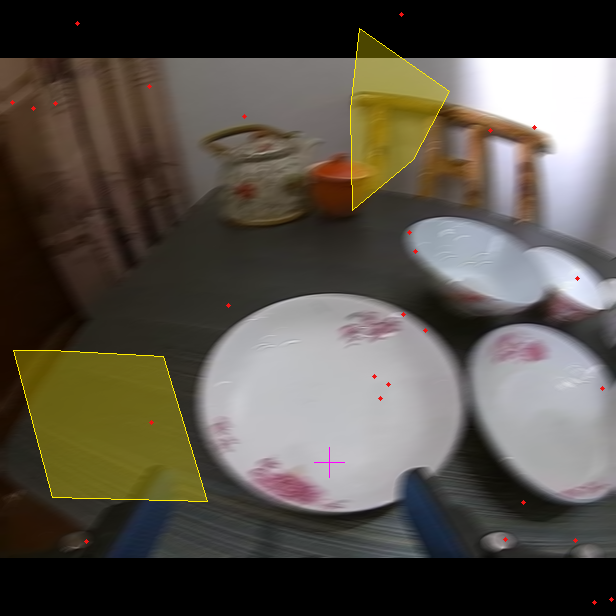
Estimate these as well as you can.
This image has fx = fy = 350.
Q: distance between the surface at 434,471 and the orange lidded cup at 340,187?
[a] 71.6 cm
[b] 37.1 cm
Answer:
[b] 37.1 cm
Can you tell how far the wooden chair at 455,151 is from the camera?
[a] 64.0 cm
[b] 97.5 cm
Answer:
[a] 64.0 cm
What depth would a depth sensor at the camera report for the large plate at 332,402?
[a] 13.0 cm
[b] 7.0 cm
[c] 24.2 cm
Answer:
[c] 24.2 cm
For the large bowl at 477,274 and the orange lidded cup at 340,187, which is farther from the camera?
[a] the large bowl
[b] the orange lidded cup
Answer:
[b] the orange lidded cup
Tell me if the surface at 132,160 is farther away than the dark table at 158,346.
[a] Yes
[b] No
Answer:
[a] Yes
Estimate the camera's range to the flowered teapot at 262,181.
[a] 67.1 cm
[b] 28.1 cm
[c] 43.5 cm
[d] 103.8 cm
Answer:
[c] 43.5 cm
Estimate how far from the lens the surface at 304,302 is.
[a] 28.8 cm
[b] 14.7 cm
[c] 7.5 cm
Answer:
[a] 28.8 cm
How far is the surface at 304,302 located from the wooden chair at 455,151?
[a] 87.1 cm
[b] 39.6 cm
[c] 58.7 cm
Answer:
[c] 58.7 cm
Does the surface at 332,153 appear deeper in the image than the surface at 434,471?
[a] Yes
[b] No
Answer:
[a] Yes
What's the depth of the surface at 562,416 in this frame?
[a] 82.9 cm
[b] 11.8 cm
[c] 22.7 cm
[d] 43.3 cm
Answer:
[c] 22.7 cm
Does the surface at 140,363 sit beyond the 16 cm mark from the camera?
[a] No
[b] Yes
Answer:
[b] Yes
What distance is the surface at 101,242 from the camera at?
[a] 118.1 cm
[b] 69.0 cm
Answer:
[b] 69.0 cm
